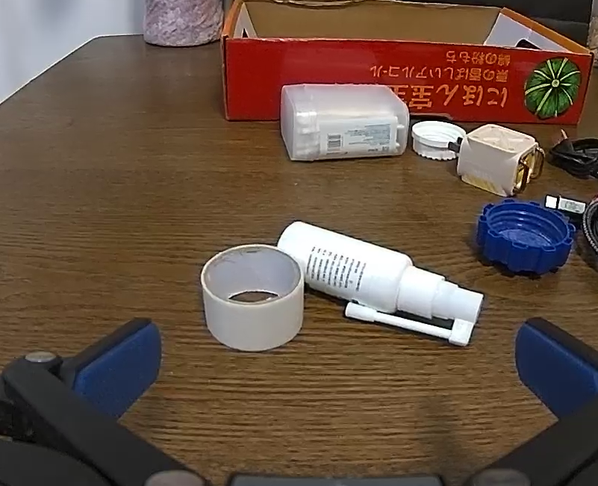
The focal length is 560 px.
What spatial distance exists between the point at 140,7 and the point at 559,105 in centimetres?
60.2

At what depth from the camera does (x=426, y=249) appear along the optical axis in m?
0.298

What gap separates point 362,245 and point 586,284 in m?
0.127

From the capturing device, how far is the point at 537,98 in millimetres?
451

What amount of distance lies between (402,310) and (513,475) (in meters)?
0.180

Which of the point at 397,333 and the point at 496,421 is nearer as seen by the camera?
the point at 496,421

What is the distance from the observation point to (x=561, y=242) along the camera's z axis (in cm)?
26.4

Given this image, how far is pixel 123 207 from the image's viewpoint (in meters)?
0.334

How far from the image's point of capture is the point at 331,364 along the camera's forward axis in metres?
0.229

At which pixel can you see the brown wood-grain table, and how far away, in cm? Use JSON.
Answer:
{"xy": [43, 210], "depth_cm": 32.9}

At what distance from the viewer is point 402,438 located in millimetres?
195

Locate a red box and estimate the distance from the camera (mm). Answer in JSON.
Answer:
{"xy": [407, 75], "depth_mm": 434}

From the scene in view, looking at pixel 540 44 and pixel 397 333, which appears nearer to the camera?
pixel 397 333

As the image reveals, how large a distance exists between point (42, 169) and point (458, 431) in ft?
1.082

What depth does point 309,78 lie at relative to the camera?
0.432 metres

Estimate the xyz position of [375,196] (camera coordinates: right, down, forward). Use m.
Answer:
(0.048, -0.029, 0.348)

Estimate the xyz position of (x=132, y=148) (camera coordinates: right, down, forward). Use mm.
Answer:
(-127, -69, 407)

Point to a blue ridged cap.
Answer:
(525,235)

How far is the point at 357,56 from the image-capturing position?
0.422m

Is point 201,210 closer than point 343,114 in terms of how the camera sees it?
Yes
